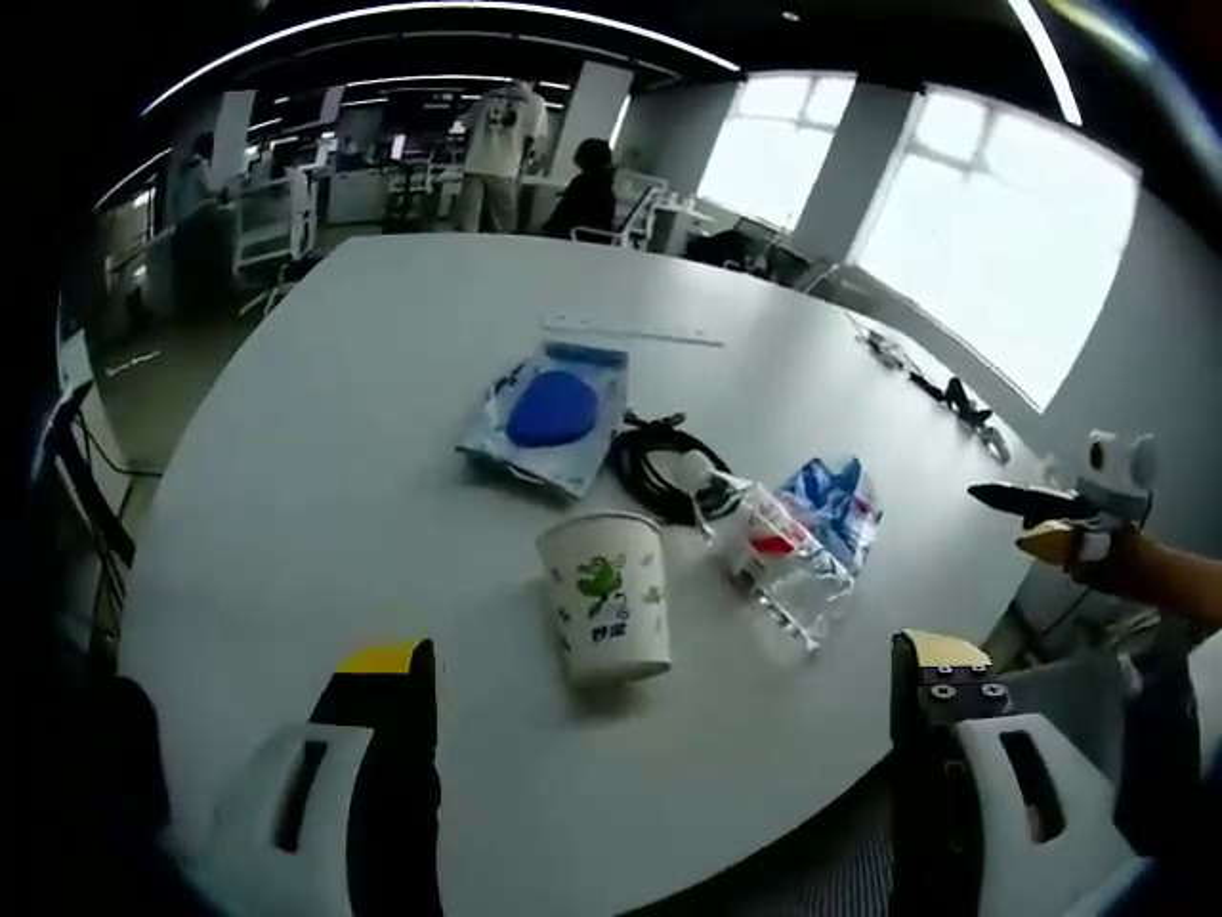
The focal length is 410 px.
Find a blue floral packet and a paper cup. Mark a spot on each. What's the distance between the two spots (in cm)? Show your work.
Blue floral packet: at (829, 497), depth ≈ 38.0 cm
Paper cup: at (604, 572), depth ≈ 19.6 cm
Offset across the image ≈ 20.4 cm
Depth offset = 38.0 − 19.6 = 18.4 cm
Straight-line distance = √(offset across the image² + depth offset²) = √(20.4² + 18.4²) = 27.5 cm
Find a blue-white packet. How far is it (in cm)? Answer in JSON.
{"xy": [566, 469], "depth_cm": 31.5}
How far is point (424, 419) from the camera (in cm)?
31.8
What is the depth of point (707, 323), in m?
0.694
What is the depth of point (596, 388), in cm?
40.1
